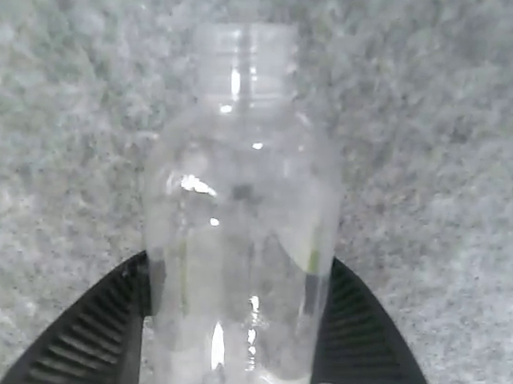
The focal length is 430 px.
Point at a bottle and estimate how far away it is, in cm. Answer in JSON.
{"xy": [242, 194], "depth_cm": 11.3}
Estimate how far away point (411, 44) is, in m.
0.108
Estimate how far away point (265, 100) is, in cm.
10.5
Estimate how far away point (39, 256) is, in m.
0.132
